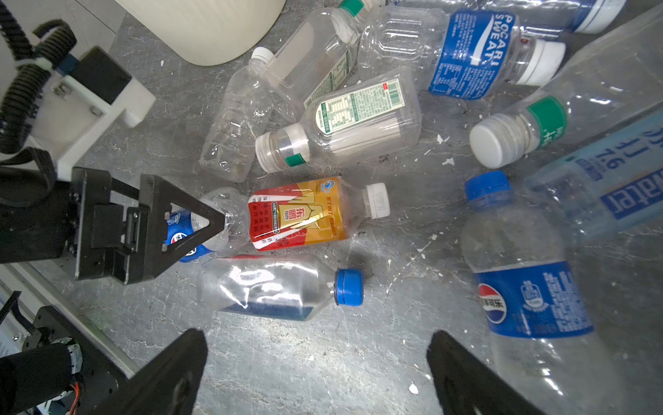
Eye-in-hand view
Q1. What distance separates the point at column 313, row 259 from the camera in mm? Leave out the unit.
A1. 219

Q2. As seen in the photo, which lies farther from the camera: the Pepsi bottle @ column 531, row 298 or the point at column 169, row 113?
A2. point at column 169, row 113

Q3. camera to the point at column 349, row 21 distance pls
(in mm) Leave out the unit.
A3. 241

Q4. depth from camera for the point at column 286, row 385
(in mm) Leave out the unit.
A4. 242

